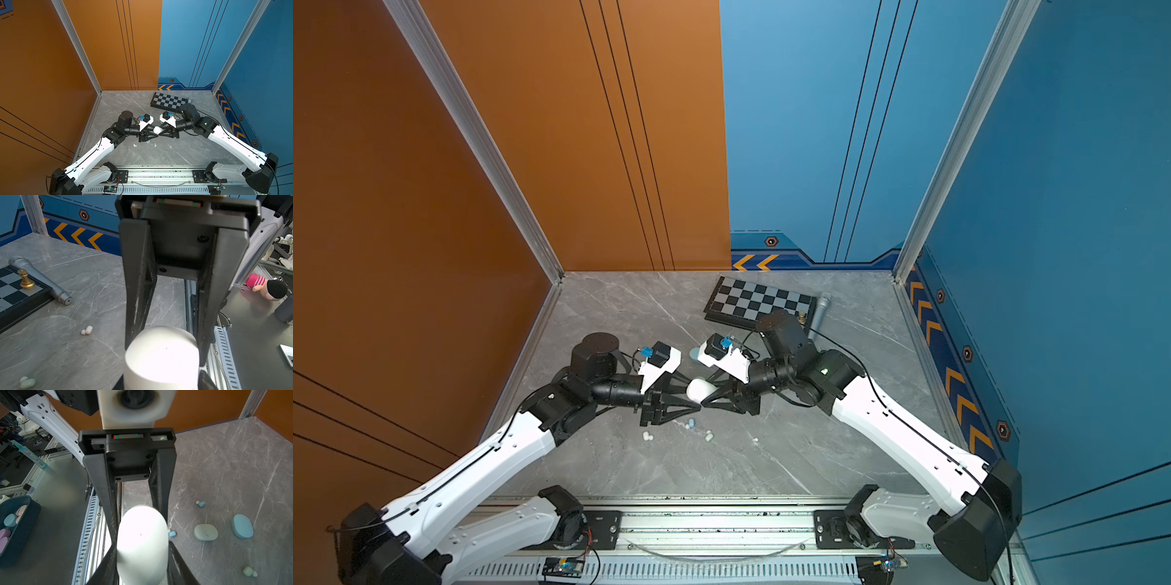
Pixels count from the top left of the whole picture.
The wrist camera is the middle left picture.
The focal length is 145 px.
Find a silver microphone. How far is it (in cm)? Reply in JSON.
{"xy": [40, 279], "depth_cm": 42.0}
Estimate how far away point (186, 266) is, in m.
0.131
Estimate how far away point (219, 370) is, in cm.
39.8
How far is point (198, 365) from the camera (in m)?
0.076
